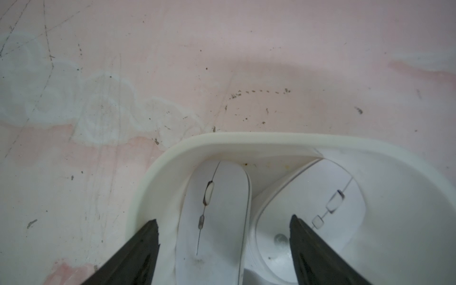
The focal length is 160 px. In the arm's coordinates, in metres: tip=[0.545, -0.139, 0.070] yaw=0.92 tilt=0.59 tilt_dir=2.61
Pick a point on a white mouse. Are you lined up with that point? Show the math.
White mouse: pixel (221, 187)
Spot straight below the gripper: (225, 223)
Offset right in the image ≈ -0.003 m
Offset up in the image ≈ 0.020 m
Image right, in the arm's axes = (cos(yaw), sin(yaw)) = (cos(0.92), sin(0.92)) = (0.606, 0.796)
Image up, in the arm's axes = (-sin(yaw), cos(yaw)) = (-0.796, 0.606)
Move = offset right * image right + offset up * image up = -0.003 * (0.606, 0.796) + 0.020 * (-0.796, 0.606) = (-0.018, 0.010) m
Target = tip + move = (0.545, -0.139) + (-0.018, 0.010) = (0.527, -0.129) m
Length of the move = sqrt((-0.018)^2 + 0.010^2) = 0.021 m
Lined up (within 0.02 m)? 0.021 >= 0.02, so no
